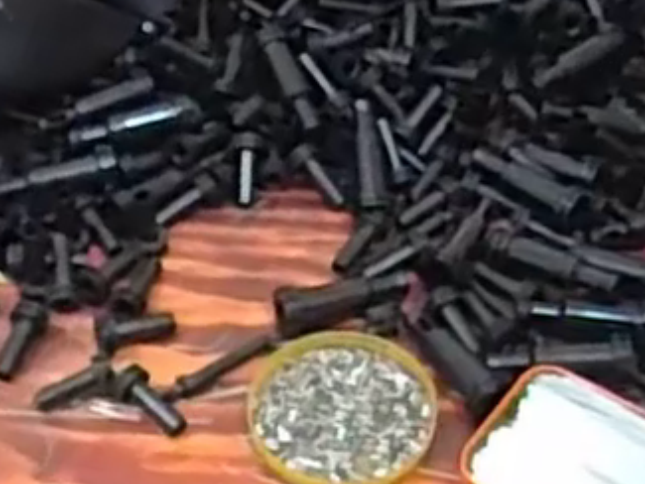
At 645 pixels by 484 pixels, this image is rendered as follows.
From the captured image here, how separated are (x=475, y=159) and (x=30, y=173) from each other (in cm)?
23.4

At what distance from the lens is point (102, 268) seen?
0.652 metres

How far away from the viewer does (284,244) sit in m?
0.679

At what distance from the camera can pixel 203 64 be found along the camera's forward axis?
2.405ft

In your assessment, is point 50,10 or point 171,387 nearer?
point 171,387

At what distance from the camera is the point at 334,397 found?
60.0cm

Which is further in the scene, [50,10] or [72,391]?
[50,10]

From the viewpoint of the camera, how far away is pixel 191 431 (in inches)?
23.15

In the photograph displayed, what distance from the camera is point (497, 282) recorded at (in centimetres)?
64.1

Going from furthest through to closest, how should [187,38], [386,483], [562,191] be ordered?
1. [187,38]
2. [562,191]
3. [386,483]

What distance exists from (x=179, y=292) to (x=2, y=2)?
0.189 meters

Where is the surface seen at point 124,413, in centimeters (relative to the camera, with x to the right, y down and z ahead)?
(-9.2, 7.9, 60.6)

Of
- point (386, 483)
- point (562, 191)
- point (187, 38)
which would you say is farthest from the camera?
point (187, 38)

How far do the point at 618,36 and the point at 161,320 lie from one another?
0.318m

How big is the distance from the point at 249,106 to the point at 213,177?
0.048 m

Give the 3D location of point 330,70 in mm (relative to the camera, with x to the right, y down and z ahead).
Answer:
(4, -96, 719)

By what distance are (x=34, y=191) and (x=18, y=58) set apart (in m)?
0.087

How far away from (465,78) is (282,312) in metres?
0.194

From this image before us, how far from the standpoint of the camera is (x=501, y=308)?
627mm

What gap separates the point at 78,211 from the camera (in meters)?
0.676

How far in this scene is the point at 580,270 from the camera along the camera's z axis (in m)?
0.626

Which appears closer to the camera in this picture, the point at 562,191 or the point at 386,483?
the point at 386,483

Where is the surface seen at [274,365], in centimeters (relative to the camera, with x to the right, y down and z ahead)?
(-2.2, 5.8, 61.2)
